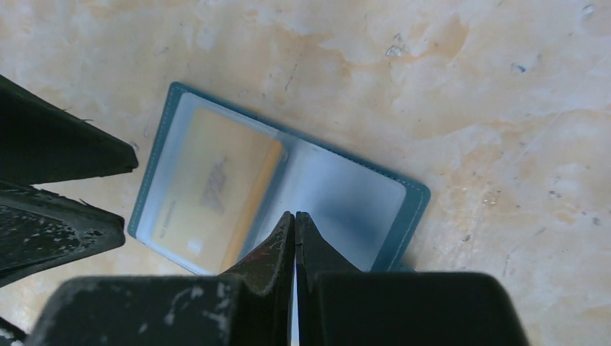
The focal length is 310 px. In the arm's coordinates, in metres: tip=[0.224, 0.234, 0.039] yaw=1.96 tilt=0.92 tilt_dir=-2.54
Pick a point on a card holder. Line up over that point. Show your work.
Card holder: at (346, 202)
Spot straight below the gripper: (310, 212)
Error right in the image ≈ 0.021 m
Error up in the image ≈ 0.007 m
Image right, in the arm's axes = (cos(yaw), sin(yaw)) = (cos(1.96), sin(1.96)) = (-0.379, 0.925)
Image up, in the arm's axes = (-sin(yaw), cos(yaw)) = (-0.925, -0.379)
Move = error right · image right + error up · image up = 0.021 · (-0.379, 0.925) + 0.007 · (-0.925, -0.379) = (-0.014, 0.017) m
Target = tip + move = (0.224, 0.234) + (-0.014, 0.017) = (0.210, 0.251) m
Distance to move = √((-0.014)² + 0.017²) = 0.022 m
Already lined up (within 0.02 m)? 0.022 ≥ 0.02, so no
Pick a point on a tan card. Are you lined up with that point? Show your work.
Tan card: at (210, 187)
Spot straight below the gripper: (310, 212)
Error right in the image ≈ -0.055 m
Error up in the image ≈ 0.014 m
Image right, in the arm's axes = (cos(yaw), sin(yaw)) = (cos(1.96), sin(1.96)) = (-0.379, 0.925)
Image up, in the arm's axes = (-sin(yaw), cos(yaw)) = (-0.925, -0.379)
Move = error right · image right + error up · image up = -0.055 · (-0.379, 0.925) + 0.014 · (-0.925, -0.379) = (0.008, -0.056) m
Target = tip + move = (0.224, 0.234) + (0.008, -0.056) = (0.232, 0.178) m
Distance to move = √(0.008² + (-0.056)²) = 0.057 m
Lined up (within 0.02 m)? 0.057 ≥ 0.02, so no
